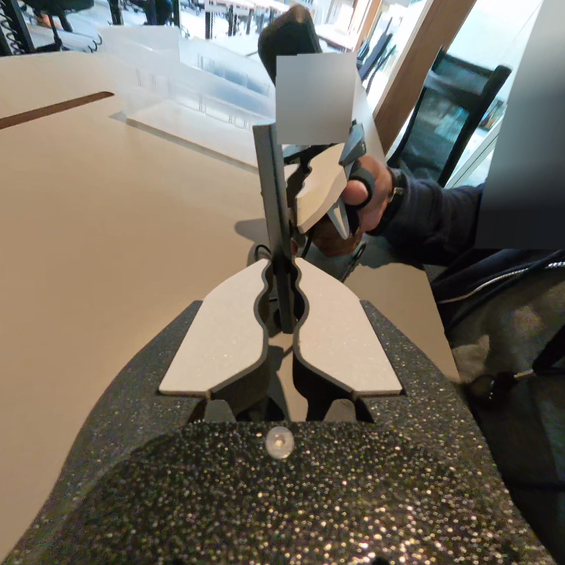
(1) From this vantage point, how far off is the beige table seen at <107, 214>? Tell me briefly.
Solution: The beige table seen at <107, 214> sits about 25.2 centimetres away.
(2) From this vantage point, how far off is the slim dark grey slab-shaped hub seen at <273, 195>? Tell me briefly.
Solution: The slim dark grey slab-shaped hub seen at <273, 195> sits about 11.4 centimetres away.
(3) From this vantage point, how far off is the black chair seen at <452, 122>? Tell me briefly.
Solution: The black chair seen at <452, 122> sits about 85.4 centimetres away.
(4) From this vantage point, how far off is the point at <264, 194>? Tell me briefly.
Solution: The point at <264, 194> sits about 11.5 centimetres away.
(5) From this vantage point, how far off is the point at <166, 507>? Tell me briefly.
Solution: The point at <166, 507> sits about 4.1 centimetres away.
